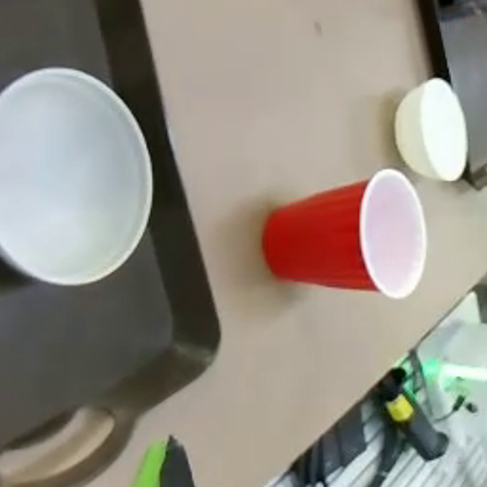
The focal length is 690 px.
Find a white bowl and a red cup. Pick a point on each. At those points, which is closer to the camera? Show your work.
White bowl: pixel (59, 177), depth ≈ 36.8 cm
Red cup: pixel (354, 236), depth ≈ 48.7 cm
Depths: 36.8 < 48.7
Answer: white bowl
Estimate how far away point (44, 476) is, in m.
0.34
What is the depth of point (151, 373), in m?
0.42
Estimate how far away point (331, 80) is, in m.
0.67
